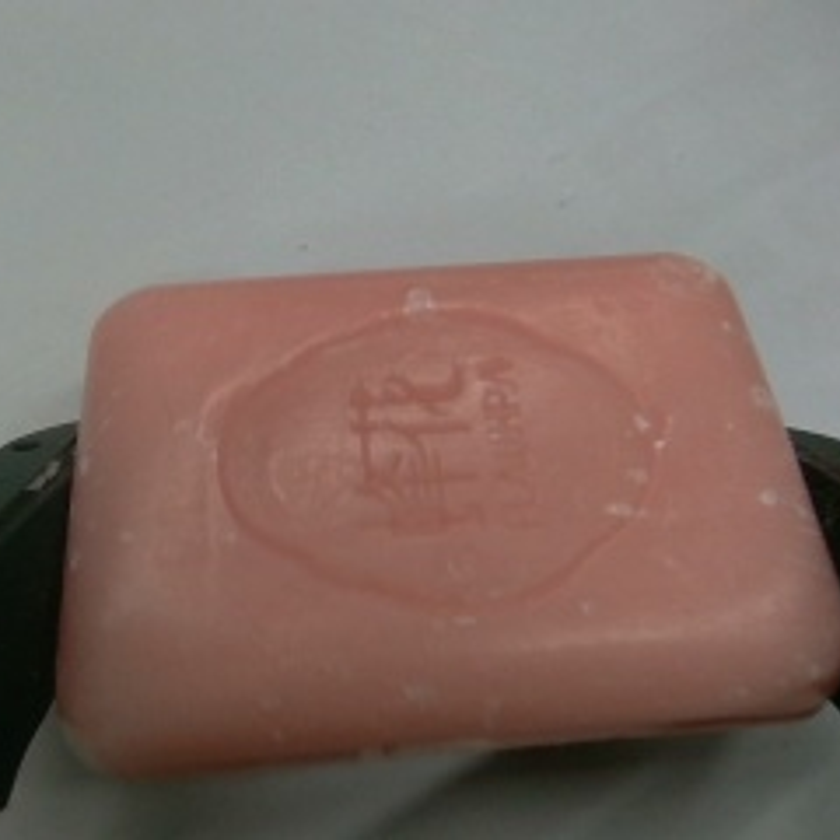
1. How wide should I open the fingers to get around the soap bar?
about 0.046 metres
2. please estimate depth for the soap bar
about 0.068 metres
